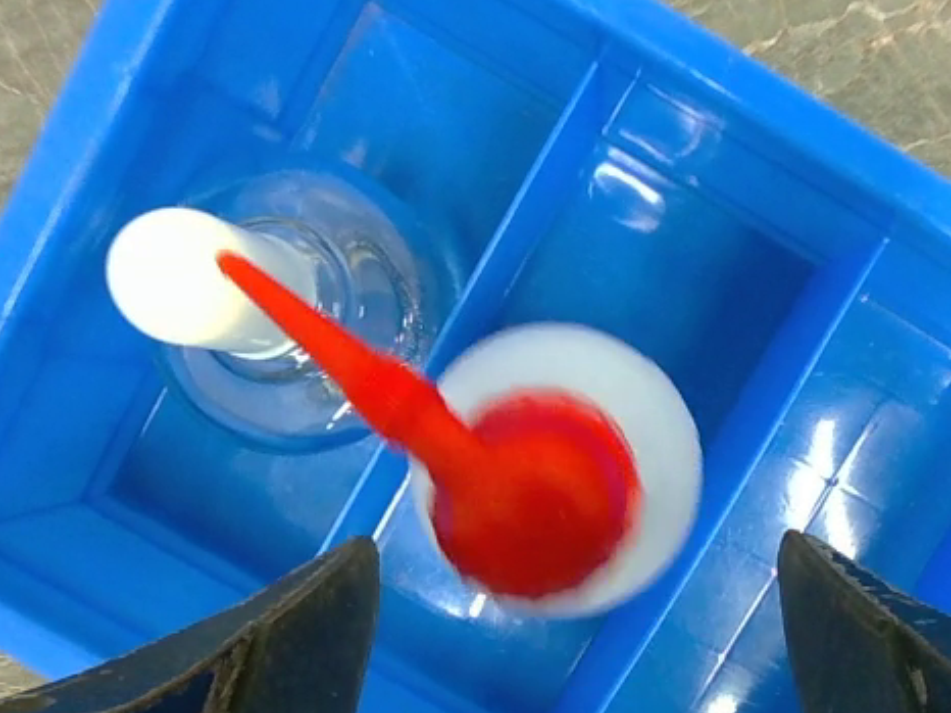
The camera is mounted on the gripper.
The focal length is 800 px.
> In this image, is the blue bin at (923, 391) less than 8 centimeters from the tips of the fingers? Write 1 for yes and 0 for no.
0
